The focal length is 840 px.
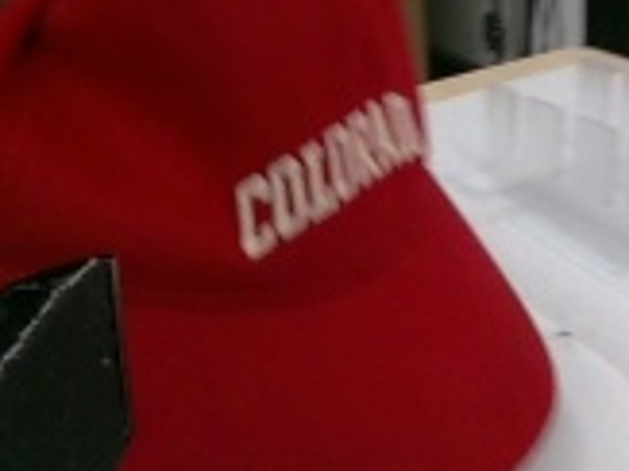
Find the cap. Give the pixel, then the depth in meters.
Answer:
(306, 241), 0.229 meters

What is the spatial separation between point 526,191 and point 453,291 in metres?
0.213

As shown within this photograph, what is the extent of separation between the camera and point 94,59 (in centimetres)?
21.2

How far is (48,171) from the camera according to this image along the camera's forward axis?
0.212m

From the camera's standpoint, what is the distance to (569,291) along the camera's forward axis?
1.243 ft

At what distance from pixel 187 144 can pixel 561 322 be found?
20.6cm

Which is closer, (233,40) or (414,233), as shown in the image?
(233,40)

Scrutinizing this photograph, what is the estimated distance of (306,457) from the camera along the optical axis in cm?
22.4

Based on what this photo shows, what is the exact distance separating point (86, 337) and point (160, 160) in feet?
0.424

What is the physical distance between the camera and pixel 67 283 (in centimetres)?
9.2

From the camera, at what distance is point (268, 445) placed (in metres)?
0.223

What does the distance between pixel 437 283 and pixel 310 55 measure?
0.080 m

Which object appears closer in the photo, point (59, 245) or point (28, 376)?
point (28, 376)

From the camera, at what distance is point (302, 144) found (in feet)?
0.738

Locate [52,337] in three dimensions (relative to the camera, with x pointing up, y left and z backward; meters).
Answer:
(-0.010, 0.026, -0.086)

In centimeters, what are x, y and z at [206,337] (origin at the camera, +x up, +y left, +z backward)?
(-2.7, 2.8, -22.6)

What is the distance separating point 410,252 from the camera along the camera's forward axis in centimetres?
25.2

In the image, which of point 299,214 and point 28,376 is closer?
point 28,376
